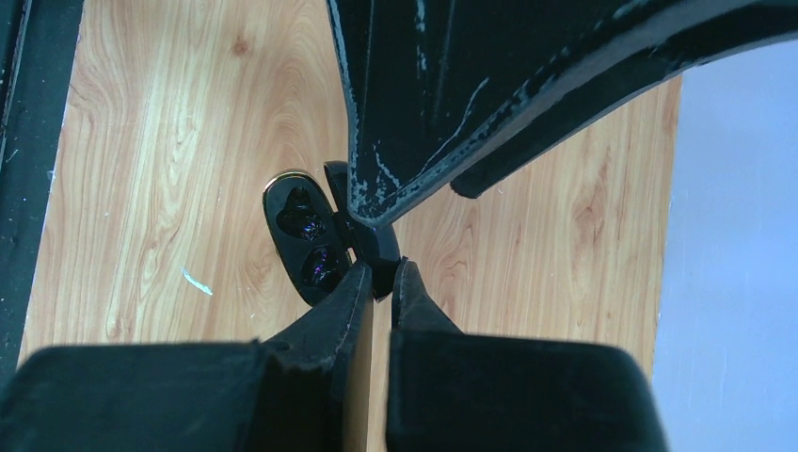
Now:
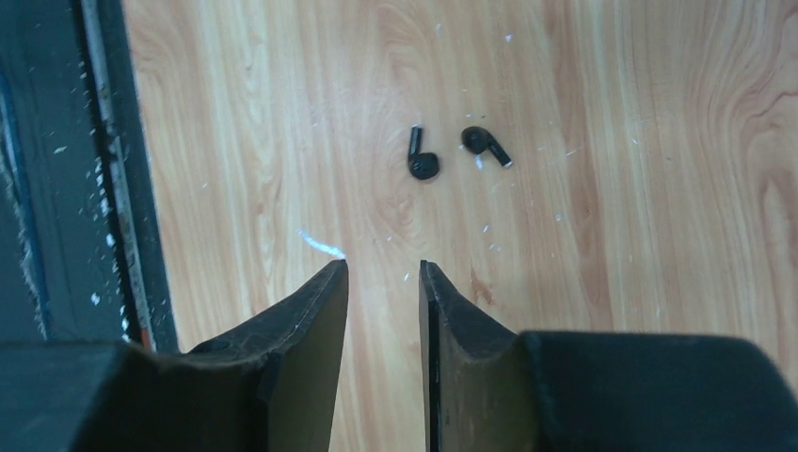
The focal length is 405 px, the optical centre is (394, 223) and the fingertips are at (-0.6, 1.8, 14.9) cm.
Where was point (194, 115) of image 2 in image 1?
[116, 158]
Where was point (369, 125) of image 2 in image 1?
[257, 211]
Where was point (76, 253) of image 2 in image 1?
out of view
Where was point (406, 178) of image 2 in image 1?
[272, 253]
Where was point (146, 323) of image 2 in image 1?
out of view
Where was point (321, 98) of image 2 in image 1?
[229, 184]
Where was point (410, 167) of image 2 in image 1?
[277, 246]
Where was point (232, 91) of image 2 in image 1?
[159, 154]
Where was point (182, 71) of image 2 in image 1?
[116, 122]
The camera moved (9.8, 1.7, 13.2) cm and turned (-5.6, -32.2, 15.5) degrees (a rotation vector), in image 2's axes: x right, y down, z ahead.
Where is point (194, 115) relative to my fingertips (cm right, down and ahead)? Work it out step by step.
Match in image 1: (116, 158)
Lens distortion: small
Corrected for the turn = (116, 158) rotated by (5.6, 32.2, -15.5) degrees = (364, 168)
Parallax in x = 364 - 194 = 170 px
Pixels from centre = 364 - 394 = -30 px
Depth = (focal length * move right - pixels from centre * move ahead) / parallax = (405 * 9.8 - (-30) * 13.2) / 170 = (3969 - (-396)) / 170 = 4365 / 170 = 25.7 cm
Right of the camera = (x - centre x) * depth / focal length = (194 - 394) * 25.7 / 405 = -12.7 cm
Down from the camera = (y - centre y) * depth / focal length = (115 - 223) * 25.7 / 405 = -6.9 cm
From the fingertips = (right, down, depth) - fingertips = (-12.7, -6.9, 25.7) - (-0.6, 1.8, 14.9) = (-12.1, -8.7, 10.8) cm
Between the fingers? no
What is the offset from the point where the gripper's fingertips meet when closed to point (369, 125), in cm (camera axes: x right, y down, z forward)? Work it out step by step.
Match in image 1: (257, 211)
Lens distortion: small
Corrected for the turn = (257, 211) rotated by (5.6, 32.2, -15.5) degrees = (485, 177)
Parallax in x = 485 - 369 = 116 px
Pixels from centre = 485 - 394 = 91 px
Depth = (focal length * move right - pixels from centre * move ahead) / parallax = (405 * 9.8 - 91 * 13.2) / 116 = (3969 - 1201.2) / 116 = 2767.8 / 116 = 23.9 cm
Right of the camera = (x - centre x) * depth / focal length = (369 - 394) * 23.9 / 405 = -1.5 cm
Down from the camera = (y - centre y) * depth / focal length = (125 - 223) * 23.9 / 405 = -5.8 cm
From the fingertips = (right, down, depth) - fingertips = (-1.5, -5.8, 23.9) - (-0.6, 1.8, 14.9) = (-0.9, -7.6, 9.0) cm
Between the fingers? no
